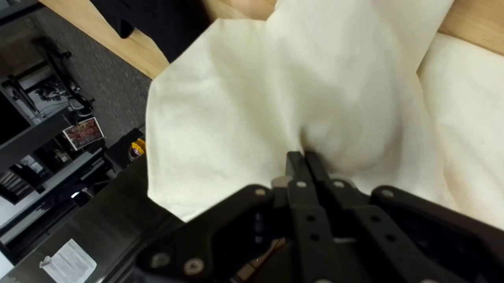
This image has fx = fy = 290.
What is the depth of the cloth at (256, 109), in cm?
18.5
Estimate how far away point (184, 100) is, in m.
0.195
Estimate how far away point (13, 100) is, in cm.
386.0
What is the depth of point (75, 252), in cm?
183.9
